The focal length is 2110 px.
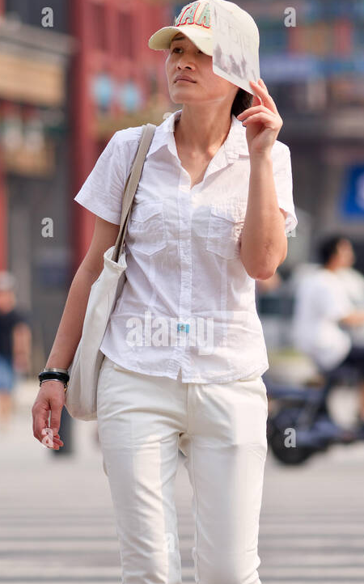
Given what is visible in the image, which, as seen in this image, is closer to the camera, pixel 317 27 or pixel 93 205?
pixel 93 205

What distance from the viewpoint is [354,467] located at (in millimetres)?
16406

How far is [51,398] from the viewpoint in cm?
518

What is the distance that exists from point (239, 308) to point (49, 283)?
35315 millimetres

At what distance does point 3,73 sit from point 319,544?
20.6 m

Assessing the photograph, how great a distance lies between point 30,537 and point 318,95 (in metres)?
36.5

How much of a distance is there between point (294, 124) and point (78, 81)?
461 inches

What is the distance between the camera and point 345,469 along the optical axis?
53.3 ft

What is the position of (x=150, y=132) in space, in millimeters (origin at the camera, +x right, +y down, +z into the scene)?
(-79, -394, 5221)

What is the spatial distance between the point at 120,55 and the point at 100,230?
35.3 meters

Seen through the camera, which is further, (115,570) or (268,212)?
(115,570)

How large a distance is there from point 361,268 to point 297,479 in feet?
106

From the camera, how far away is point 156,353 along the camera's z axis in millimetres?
5064

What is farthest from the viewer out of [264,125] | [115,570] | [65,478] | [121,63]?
[121,63]

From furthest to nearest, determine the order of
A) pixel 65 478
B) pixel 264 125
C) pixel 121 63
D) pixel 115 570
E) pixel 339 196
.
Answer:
1. pixel 339 196
2. pixel 121 63
3. pixel 65 478
4. pixel 115 570
5. pixel 264 125

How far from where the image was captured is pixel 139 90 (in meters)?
40.4

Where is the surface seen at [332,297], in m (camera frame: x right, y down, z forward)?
(1.07, 0.04, 15.06)

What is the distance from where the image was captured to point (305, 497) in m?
13.8

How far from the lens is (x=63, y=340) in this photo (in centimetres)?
524

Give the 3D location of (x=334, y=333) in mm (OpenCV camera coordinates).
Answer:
(1094, 299, 15147)

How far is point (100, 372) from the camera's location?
514 cm

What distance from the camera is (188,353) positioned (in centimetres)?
506
